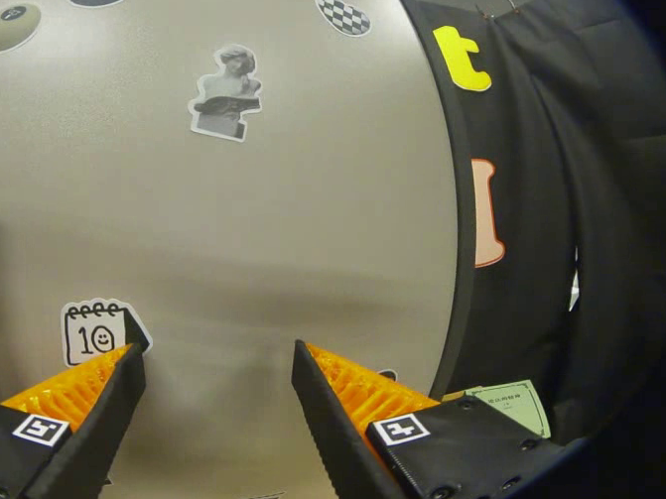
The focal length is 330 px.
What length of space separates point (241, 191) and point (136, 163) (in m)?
0.051

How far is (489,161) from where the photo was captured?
2.540 feet

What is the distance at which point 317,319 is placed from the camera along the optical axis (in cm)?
17.2

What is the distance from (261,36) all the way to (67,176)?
0.135m

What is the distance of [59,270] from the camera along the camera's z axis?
0.311 ft

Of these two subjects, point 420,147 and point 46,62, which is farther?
point 420,147

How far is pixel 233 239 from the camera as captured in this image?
14.0 cm

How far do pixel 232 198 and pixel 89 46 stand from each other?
0.115m

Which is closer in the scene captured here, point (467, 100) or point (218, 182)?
point (218, 182)

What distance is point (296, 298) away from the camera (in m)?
0.162

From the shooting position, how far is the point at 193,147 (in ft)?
0.407

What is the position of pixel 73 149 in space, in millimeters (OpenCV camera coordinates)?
(-104, -47, 93)

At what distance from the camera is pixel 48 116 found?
0.270 ft

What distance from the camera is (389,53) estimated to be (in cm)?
20.0

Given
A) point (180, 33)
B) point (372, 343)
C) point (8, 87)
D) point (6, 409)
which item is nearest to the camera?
point (6, 409)

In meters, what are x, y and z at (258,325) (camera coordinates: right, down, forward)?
(-0.035, 0.044, 0.152)

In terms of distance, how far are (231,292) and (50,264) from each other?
84 millimetres

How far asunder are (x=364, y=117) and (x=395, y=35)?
114mm

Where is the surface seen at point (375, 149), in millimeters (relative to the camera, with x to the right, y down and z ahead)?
(29, -68, 188)

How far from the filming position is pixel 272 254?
0.152 metres

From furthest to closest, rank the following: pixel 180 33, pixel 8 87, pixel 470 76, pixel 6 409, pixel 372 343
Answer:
1. pixel 470 76
2. pixel 372 343
3. pixel 180 33
4. pixel 8 87
5. pixel 6 409

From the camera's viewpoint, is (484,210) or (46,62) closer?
(46,62)

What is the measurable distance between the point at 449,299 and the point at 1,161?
12.07 inches
